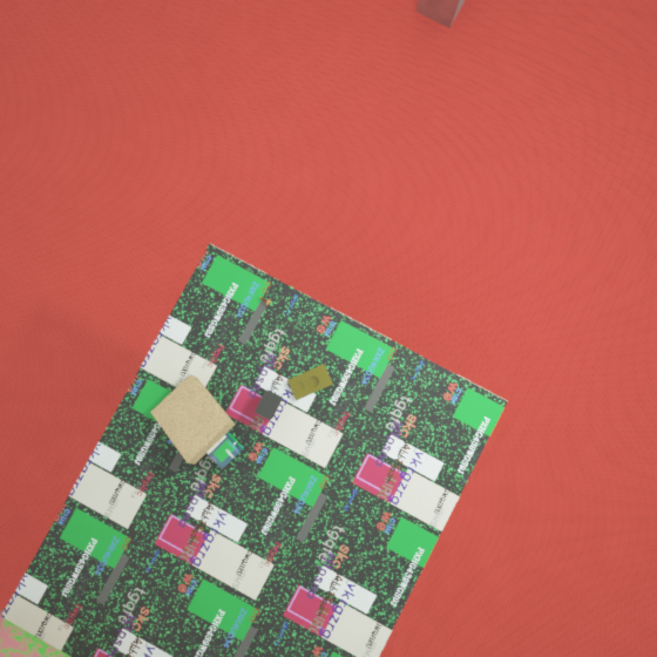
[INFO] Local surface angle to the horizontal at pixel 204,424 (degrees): 21
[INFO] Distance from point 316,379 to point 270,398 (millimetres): 106
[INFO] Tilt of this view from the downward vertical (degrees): 4
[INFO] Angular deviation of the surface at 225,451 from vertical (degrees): 90
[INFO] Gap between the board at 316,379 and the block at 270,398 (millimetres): 23
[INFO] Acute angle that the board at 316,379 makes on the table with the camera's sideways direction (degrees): 24
